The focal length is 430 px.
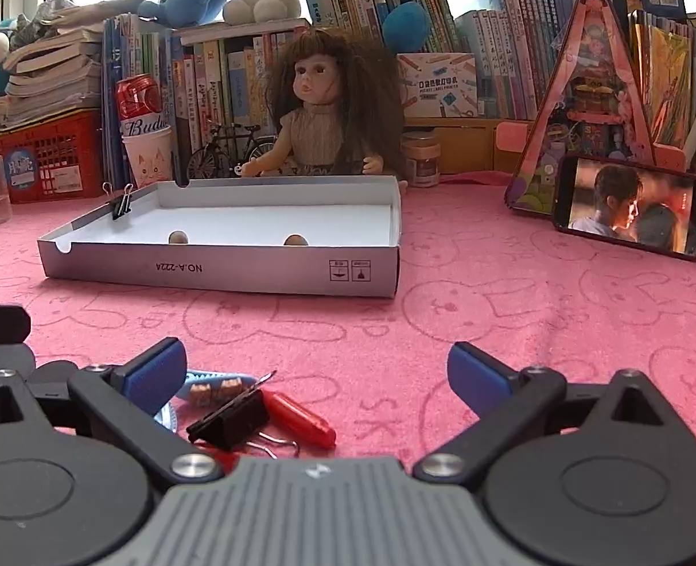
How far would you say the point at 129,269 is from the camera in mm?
293

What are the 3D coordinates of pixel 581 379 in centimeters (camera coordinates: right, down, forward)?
(12.1, 5.2, 19.4)

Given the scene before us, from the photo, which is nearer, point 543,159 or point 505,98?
point 543,159

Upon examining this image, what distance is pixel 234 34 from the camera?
569 mm

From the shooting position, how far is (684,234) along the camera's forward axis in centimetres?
31.2

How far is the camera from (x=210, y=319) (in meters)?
0.260

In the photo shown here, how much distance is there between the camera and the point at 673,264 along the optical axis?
0.307m

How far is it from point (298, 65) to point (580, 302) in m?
0.432

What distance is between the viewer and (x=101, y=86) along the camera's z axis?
0.570 m

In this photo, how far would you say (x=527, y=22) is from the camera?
1.754ft

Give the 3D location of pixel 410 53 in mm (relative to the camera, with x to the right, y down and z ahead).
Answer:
(95, -329, 552)

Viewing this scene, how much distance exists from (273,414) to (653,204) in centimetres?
38.2

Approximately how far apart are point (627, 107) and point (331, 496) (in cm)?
45.7

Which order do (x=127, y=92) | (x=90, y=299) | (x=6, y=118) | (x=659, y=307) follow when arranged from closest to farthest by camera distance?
(x=659, y=307) < (x=90, y=299) < (x=127, y=92) < (x=6, y=118)

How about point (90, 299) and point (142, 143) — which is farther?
point (142, 143)

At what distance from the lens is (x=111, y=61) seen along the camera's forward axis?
21.50 inches

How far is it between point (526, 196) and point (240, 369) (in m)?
0.360

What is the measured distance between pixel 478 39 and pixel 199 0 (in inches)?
18.06

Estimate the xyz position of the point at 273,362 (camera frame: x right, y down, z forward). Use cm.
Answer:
(-3.9, 4.3, 22.3)

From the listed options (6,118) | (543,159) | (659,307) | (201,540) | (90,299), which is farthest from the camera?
(6,118)

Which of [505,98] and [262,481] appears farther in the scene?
[505,98]

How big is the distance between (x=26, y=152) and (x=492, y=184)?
80.0 centimetres

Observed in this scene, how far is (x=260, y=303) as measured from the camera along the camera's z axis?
279 millimetres
